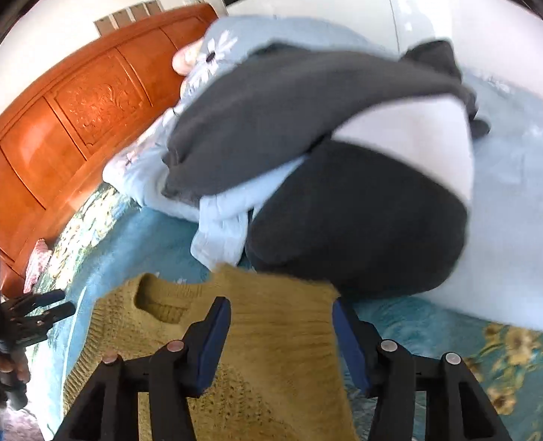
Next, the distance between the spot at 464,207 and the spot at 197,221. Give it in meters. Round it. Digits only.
0.33

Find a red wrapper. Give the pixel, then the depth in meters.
no red wrapper in this image

